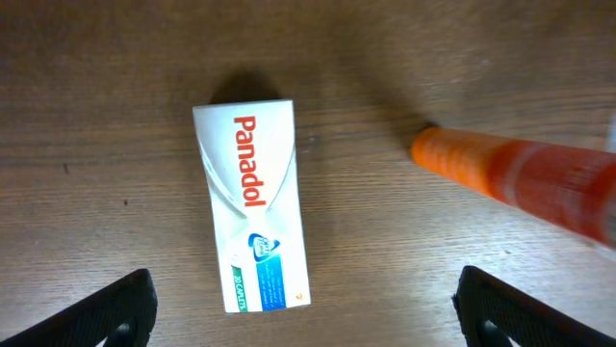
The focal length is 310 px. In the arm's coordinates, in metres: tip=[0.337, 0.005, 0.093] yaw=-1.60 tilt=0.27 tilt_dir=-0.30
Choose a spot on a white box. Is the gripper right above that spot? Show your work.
White box: pixel (246, 129)
Where the gripper would land: (296, 209)
Error right in the picture ≈ -0.025 m
Error up in the picture ≈ 0.042 m
Picture right, in the arm's axes = (cos(yaw), sin(yaw)) = (cos(-1.60), sin(-1.60)) = (-0.029, -1.000)
Picture up, in the arm's axes = (-sin(yaw), cos(yaw)) = (1.000, -0.029)
Move = error right × picture right + error up × picture up = -0.025 × (-0.029, -1.000) + 0.042 × (1.000, -0.029) = (0.043, 0.024) m
Target = tip + move = (0.337, 0.005) + (0.043, 0.024) = (0.380, 0.029) m
Length of the move = √(0.043² + 0.024²) = 0.049 m
Lined up (within 0.02 m)? 0.049 ≥ 0.02, so no
